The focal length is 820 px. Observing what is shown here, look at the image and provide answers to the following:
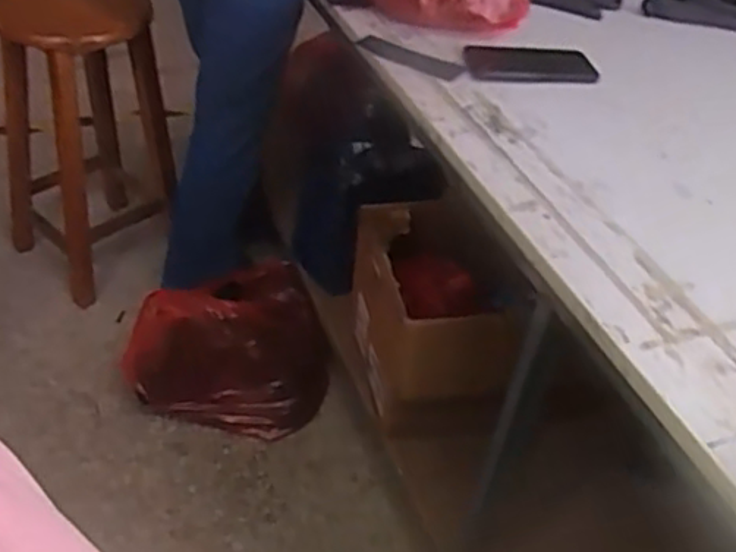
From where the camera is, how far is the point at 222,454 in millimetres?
1512

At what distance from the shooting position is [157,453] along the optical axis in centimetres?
151.9

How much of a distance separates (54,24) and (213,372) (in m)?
0.700

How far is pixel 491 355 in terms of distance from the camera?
3.966 feet

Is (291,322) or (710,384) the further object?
(291,322)

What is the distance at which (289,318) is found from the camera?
158.6 cm

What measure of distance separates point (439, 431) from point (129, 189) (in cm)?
101.3

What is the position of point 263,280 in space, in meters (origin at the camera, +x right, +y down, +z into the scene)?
(-0.221, 0.009, 1.721)

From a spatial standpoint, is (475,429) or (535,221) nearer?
(535,221)

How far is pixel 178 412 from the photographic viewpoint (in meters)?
1.543

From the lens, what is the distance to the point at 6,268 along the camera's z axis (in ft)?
6.701

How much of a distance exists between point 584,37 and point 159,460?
1.029 meters

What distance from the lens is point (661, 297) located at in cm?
74.7

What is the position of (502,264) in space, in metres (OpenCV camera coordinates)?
(0.217, -0.019, 1.340)

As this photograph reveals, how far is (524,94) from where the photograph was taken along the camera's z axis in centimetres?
104.3

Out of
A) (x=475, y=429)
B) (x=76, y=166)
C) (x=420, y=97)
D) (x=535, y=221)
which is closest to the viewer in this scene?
(x=535, y=221)

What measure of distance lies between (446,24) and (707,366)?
641 millimetres

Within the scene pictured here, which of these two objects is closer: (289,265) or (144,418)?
(144,418)

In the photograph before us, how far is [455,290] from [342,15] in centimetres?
48.3

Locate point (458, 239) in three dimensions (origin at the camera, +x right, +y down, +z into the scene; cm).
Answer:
(14.8, -6.1, 135.8)

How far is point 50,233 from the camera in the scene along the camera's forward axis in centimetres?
174.5

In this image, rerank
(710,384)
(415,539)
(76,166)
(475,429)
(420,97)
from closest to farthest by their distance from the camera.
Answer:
(710,384) → (420,97) → (475,429) → (415,539) → (76,166)

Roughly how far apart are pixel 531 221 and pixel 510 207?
0.028m
